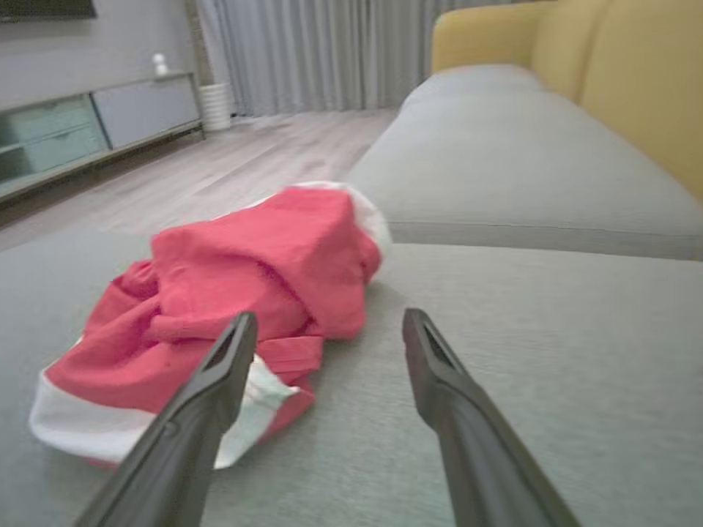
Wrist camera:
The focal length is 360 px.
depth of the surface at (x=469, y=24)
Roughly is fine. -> 2.3 m
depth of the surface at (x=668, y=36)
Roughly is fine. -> 0.8 m
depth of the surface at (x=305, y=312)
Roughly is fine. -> 0.2 m
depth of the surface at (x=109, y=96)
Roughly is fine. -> 2.0 m
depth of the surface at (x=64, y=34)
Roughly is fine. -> 2.0 m
